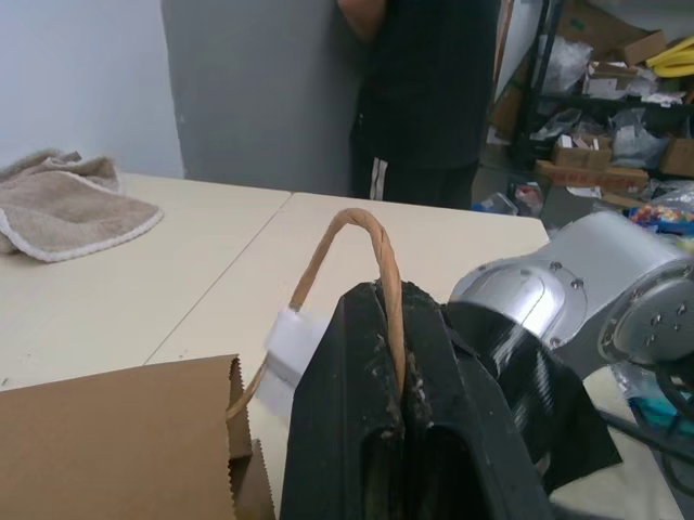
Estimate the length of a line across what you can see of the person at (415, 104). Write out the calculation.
Physical span ≈ 27.6 cm
Edge pixels: (357, 104), (488, 104)
Span in the image = 488 - 357 = 131 px
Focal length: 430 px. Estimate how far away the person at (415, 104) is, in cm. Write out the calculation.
Distance = focal length · physical span / span in the image = 430 · 27.6 / 131 = 90.6 cm
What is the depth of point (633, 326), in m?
0.19
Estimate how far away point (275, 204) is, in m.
0.66
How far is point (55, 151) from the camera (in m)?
0.68
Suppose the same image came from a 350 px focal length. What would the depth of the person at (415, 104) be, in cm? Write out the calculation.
Distance = focal length · physical span / span in the image = 350 · 27.6 / 131 = 73.7 cm
